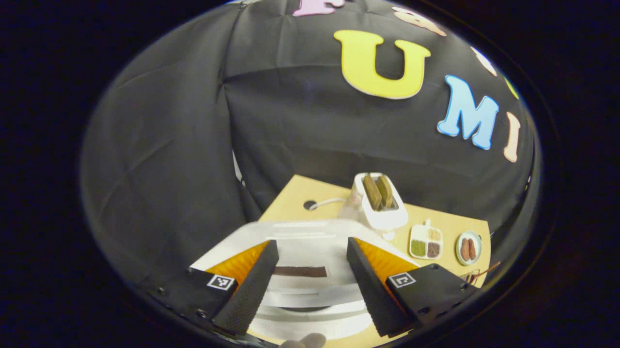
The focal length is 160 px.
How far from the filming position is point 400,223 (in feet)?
1.171

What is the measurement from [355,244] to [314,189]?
21.90 inches

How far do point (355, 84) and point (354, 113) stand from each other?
13.3 cm

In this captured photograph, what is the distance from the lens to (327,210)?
58.3 centimetres

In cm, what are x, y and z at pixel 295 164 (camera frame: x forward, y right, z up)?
(77.3, -8.1, 6.5)

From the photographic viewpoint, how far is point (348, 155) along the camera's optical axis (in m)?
0.657

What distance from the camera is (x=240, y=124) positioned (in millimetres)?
694

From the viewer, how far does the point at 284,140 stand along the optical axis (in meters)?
0.695

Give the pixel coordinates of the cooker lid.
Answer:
(307,245)

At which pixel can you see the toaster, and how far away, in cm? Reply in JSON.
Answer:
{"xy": [380, 203], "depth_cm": 42.7}

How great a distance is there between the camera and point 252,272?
82 millimetres

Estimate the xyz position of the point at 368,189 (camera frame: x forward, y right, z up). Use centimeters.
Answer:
(45.6, 17.9, -4.7)

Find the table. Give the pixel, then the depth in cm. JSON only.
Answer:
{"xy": [295, 193], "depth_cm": 66.4}

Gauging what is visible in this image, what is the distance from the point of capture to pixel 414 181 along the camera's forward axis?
63.7 cm

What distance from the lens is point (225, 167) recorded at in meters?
0.761

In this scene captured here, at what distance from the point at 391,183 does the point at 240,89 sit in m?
0.800

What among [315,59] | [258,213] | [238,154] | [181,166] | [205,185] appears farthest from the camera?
[258,213]

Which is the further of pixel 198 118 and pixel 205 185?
pixel 205 185

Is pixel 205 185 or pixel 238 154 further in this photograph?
pixel 238 154

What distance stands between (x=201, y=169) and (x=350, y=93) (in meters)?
0.766
